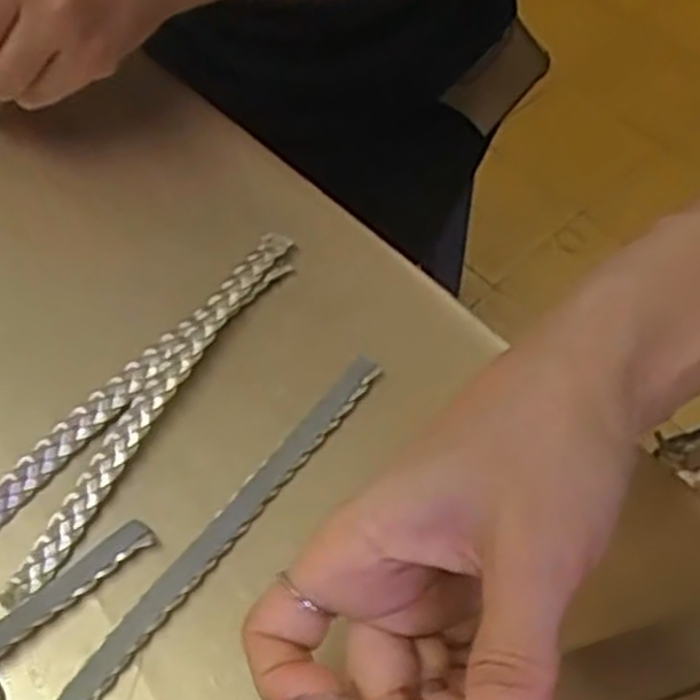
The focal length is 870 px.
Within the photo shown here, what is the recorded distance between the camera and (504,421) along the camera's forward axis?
9.04 inches

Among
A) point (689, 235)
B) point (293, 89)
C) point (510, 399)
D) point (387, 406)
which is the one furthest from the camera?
point (293, 89)

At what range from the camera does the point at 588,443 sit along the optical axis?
22.5 cm

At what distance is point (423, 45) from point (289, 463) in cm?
36.6

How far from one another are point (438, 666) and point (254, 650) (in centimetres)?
5.6

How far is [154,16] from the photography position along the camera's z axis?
1.252ft

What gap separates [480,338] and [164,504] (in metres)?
0.149

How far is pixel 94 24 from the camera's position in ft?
1.152

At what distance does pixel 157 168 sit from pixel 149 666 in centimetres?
22.8

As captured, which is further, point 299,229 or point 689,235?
point 299,229

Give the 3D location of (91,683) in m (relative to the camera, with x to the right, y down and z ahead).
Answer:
(-0.089, 0.114, 0.277)

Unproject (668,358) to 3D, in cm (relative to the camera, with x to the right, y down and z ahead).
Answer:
(8.5, 0.4, 25.6)

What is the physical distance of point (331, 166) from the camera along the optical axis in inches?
24.11

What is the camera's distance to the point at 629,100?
5.239ft

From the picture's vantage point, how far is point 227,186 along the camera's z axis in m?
0.404

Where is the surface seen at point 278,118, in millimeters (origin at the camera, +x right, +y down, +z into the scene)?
(-49, -145, 590)

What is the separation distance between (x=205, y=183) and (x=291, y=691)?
0.253 metres

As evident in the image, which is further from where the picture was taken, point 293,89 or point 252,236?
point 293,89

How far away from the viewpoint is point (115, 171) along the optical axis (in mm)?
407

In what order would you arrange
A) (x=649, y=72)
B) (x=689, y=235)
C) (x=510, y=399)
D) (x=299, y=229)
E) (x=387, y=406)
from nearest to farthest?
(x=510, y=399), (x=689, y=235), (x=387, y=406), (x=299, y=229), (x=649, y=72)

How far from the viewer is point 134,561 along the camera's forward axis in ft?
1.002

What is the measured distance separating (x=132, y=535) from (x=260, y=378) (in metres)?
0.083
